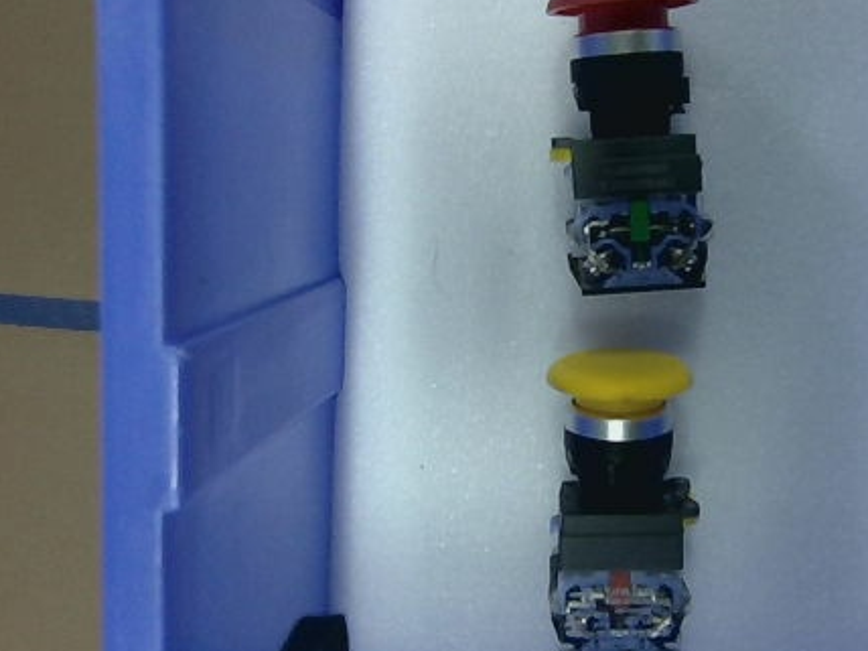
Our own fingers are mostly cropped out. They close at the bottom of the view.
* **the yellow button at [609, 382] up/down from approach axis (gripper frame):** 1 inch up
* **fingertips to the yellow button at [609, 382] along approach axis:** 3 inches
